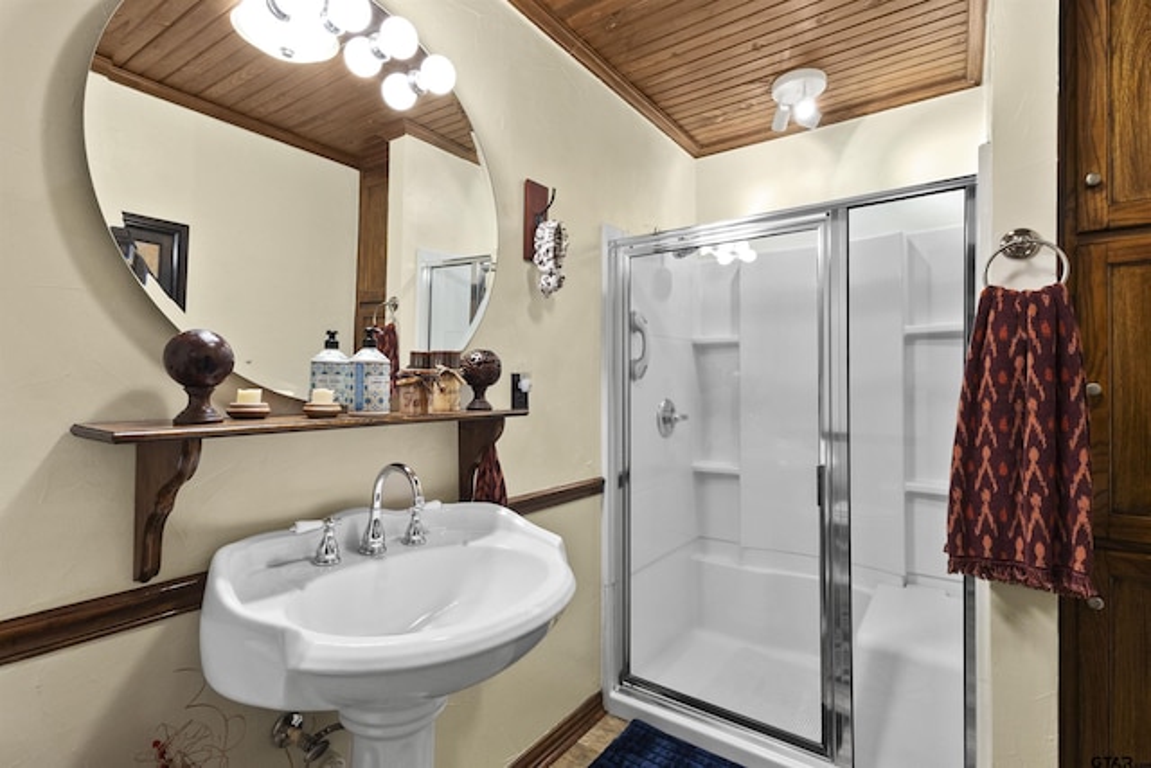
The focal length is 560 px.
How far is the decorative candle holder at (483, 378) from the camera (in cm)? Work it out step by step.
Endpoints: (481, 349), (481, 410)
Physical size ≈ 16.0 cm
Apparent size = 410 − 349 = 61 px
Depth = focal length × physical size / apparent size = 560 × 16.0 / 61 = 146.9 cm
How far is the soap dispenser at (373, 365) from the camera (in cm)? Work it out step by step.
Endpoints: (370, 326), (370, 414)
Physical size ≈ 18.8 cm
Apparent size = 414 − 326 = 88 px
Depth = focal length × physical size / apparent size = 560 × 18.8 / 88 = 119.6 cm
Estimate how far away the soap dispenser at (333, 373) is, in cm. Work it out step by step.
Endpoints: (334, 330), (334, 400)
Physical size ≈ 14.9 cm
Apparent size = 400 − 330 = 70 px
Depth = focal length × physical size / apparent size = 560 × 14.9 / 70 = 119.2 cm
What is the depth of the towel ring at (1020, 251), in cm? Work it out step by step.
Endpoints: (983, 268), (1070, 266)
Physical size ≈ 20.5 cm
Apparent size = √((1070 − 983)² + (268 − 266)²) = 87 px
Depth = focal length × physical size / apparent size = 560 × 20.5 / 87 = 132.0 cm
